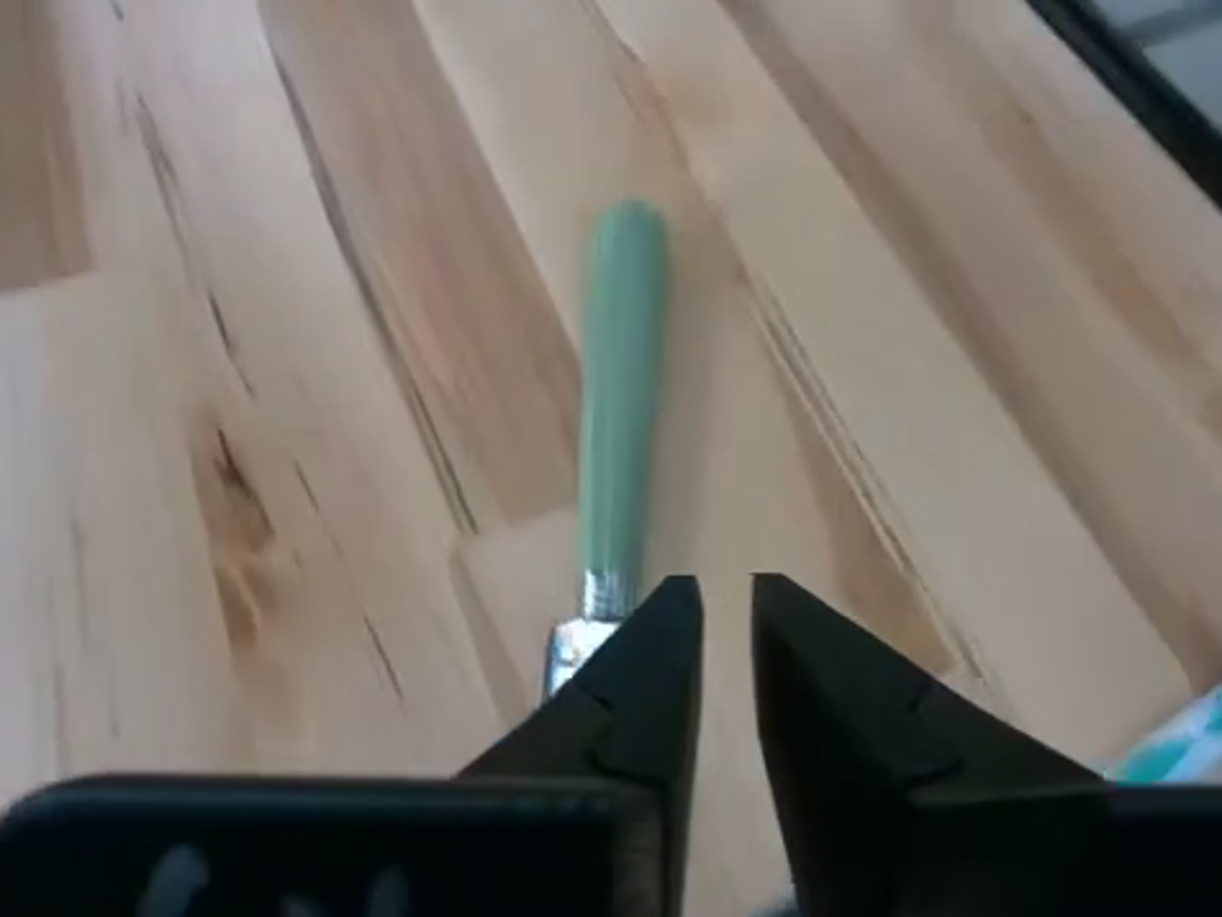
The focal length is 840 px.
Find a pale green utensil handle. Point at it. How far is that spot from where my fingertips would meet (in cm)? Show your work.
Where the fingertips would meet: pixel (737, 615), depth ≈ 11.0 cm
Pale green utensil handle: pixel (630, 278), depth ≈ 18.0 cm
Forward = object depth - fingertip depth = 18.0 - 11.0 = 7.0 cm
Right of the fingertips ≈ -1.7 cm
Down from the fingertips ≈ -6.0 cm
Straight-line distance = √(forward² + right² + down²) = √(7.0² + (-1.7)² + (-6.0)²) = 9.4 cm
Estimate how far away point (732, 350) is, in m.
0.18
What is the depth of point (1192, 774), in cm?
14.7
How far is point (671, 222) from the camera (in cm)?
19.7
